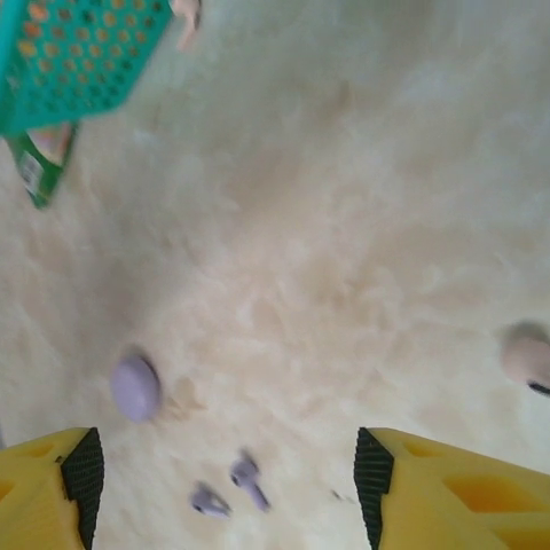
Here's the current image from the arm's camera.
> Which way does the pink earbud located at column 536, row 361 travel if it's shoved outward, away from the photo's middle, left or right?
Right
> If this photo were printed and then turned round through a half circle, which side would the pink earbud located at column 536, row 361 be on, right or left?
Left
